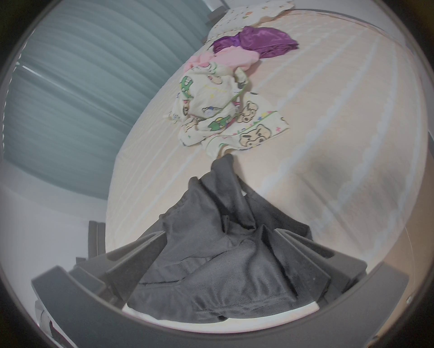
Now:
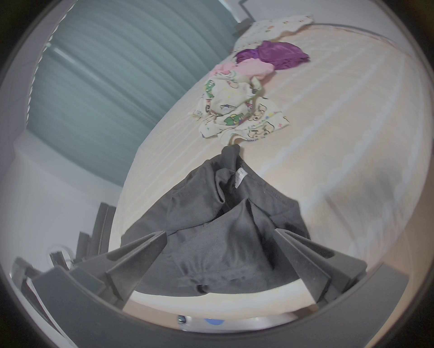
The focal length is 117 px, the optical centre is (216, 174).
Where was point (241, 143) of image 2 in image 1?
[232, 154]
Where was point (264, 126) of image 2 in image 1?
[257, 130]
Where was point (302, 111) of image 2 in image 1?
[300, 110]
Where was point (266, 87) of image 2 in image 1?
[252, 78]
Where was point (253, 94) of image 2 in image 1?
[239, 89]
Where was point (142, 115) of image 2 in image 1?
[115, 120]
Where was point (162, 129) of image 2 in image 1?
[137, 133]
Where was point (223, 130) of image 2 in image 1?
[208, 137]
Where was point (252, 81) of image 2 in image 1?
[237, 73]
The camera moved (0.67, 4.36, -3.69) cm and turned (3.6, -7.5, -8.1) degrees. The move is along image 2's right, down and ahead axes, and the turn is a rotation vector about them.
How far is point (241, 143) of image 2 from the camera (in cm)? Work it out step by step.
In image 1: (232, 154)
Lens distortion: small
Corrected for the turn = (232, 154) rotated by (-3.6, 7.5, 8.1) degrees = (250, 165)
Disparity in y = 165 - 143 = 22 px
Pixels from centre = 165 - 174 = -9 px
Depth = (focal length * move down - pixels from centre * move ahead) / disparity = (117 * 4.36 - (-9) * (-3.69)) / 22 = (510.12 - 33.21) / 22 = 476.91 / 22 = 21.7 cm
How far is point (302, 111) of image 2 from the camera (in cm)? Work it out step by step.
In image 1: (300, 110)
Lens distortion: too large to triangulate
Estimated depth ~ 16.8 cm
